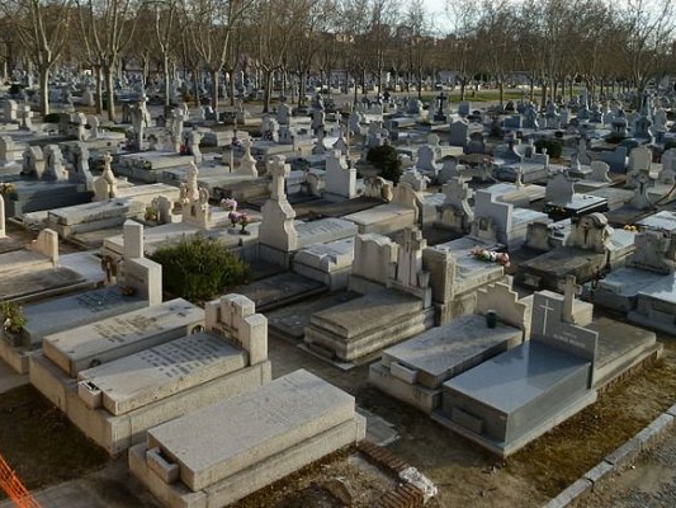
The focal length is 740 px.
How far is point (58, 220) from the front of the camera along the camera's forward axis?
1594 cm

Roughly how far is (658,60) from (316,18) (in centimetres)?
2676

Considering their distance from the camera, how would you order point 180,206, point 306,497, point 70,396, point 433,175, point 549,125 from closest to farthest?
point 306,497
point 70,396
point 180,206
point 433,175
point 549,125

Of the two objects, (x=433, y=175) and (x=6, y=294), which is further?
(x=433, y=175)

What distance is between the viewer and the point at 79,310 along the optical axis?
1057 centimetres

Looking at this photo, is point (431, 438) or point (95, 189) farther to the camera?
point (95, 189)

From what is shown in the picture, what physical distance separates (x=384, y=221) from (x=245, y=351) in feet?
26.4

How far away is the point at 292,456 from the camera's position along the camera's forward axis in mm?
7088

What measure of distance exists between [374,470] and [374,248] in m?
5.19

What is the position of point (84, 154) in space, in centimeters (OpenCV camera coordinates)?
(-663, -260, 1905)

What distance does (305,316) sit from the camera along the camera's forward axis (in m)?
11.6

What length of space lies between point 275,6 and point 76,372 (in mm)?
49225

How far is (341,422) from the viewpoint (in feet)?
25.2

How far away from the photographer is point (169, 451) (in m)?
6.71

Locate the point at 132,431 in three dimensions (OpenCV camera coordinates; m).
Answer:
(-2.15, 1.85, 7.64)

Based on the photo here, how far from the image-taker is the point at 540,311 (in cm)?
943

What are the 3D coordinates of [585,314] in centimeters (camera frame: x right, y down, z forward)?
(356, 87, 1068)

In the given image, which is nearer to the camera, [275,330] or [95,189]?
[275,330]

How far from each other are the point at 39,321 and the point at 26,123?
22831 millimetres

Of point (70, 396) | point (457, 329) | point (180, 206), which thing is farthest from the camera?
point (180, 206)

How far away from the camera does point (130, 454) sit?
23.4ft

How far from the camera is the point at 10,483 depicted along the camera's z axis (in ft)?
22.8

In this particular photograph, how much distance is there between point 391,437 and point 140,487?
9.13ft
